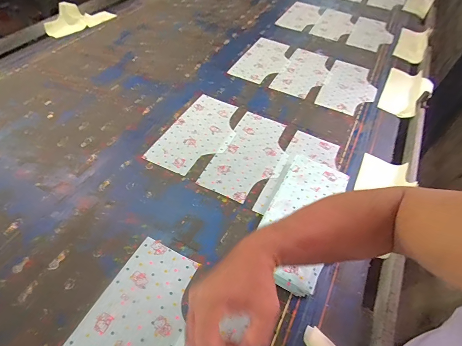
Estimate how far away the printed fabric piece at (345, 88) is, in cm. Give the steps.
Endpoints: (323, 82), (374, 99)
True span: about 18.3 cm
Apparent span = sqrt((374 - 323)^2 + (99 - 82)^2) = 54 px
Focal length: about 280 px
Depth = focal length * true span / apparent span = 280 * 18.3 / 54 = 94.9 cm
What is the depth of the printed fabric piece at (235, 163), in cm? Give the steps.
Endpoints: (274, 121), (221, 194)
True span: about 23.7 cm
Apparent span = sqrt((274 - 221)^2 + (194 - 121)^2) = 90 px
Depth = focal length * true span / apparent span = 280 * 23.7 / 90 = 73.7 cm
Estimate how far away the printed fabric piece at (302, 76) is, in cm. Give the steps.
Endpoints: (319, 54), (288, 94)
True span: about 18.1 cm
Apparent span = sqrt((319 - 288)^2 + (94 - 54)^2) = 51 px
Depth = focal length * true span / apparent span = 280 * 18.1 / 51 = 99.4 cm
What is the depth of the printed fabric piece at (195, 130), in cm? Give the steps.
Endpoints: (230, 104), (167, 169)
True span: about 24.9 cm
Apparent span = sqrt((230 - 167)^2 + (169 - 104)^2) = 91 px
Depth = focal length * true span / apparent span = 280 * 24.9 / 91 = 76.6 cm
